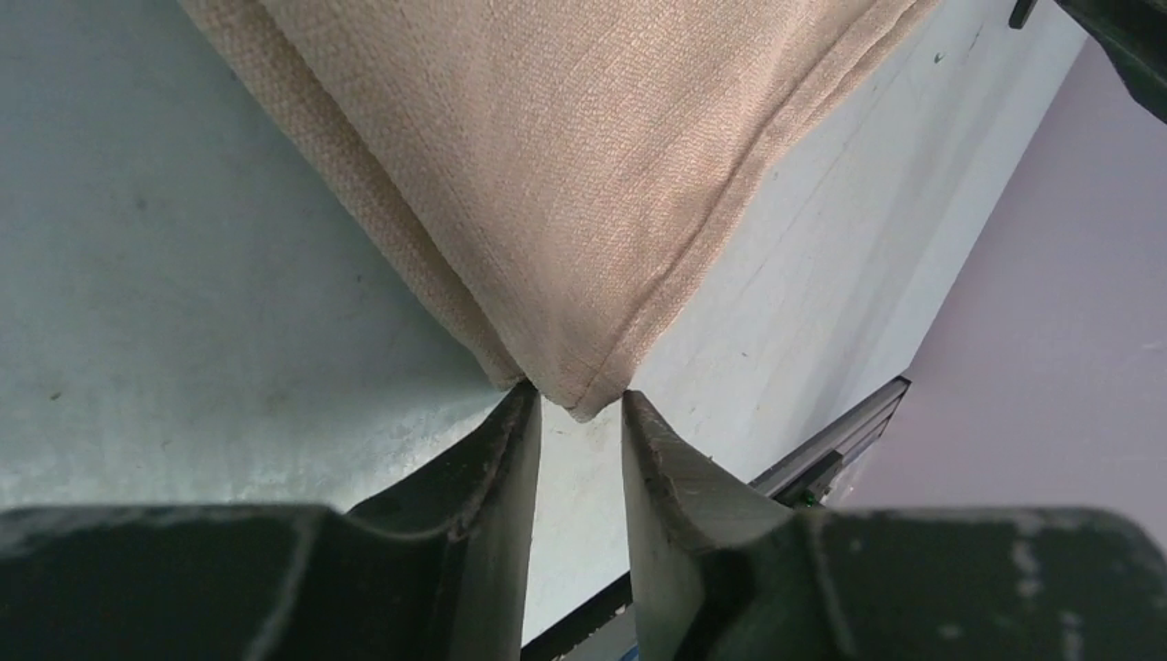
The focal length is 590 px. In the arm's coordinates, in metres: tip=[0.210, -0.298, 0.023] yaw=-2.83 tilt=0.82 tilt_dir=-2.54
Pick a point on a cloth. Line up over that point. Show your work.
Cloth: pixel (541, 138)
Going straight down, the gripper lands at: (562, 391)
Gap right in the picture ≈ 0.004 m
Gap up in the picture ≈ 0.064 m
Picture right, in the arm's axes = (cos(yaw), sin(yaw)) = (cos(-2.83), sin(-2.83)) = (-0.952, -0.307)
Picture up, in the arm's axes = (-sin(yaw), cos(yaw)) = (0.307, -0.952)
Move = gap right · picture right + gap up · picture up = 0.004 · (-0.952, -0.307) + 0.064 · (0.307, -0.952) = (0.016, -0.062) m
Target = tip + move = (0.210, -0.298) + (0.016, -0.062) = (0.226, -0.360) m
Distance to move = √(0.016² + (-0.062)²) = 0.064 m
Lined up before the move (within 0.02 m)? 0.064 ≥ 0.02, so no
